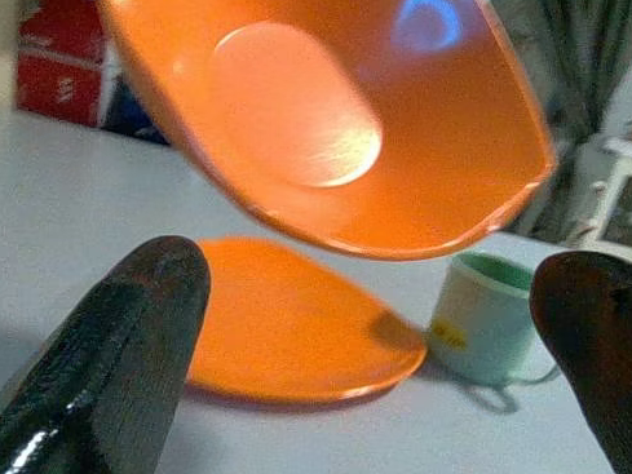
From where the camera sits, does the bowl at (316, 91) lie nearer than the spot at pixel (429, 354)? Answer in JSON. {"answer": true}
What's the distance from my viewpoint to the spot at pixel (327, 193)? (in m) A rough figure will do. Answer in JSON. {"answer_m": 0.22}
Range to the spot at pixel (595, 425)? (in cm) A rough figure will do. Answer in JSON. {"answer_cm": 9}
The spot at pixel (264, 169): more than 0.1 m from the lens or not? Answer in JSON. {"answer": true}
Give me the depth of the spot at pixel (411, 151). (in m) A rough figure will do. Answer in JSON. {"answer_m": 0.25}
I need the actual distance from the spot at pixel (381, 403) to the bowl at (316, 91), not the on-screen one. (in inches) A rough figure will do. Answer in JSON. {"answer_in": 7}
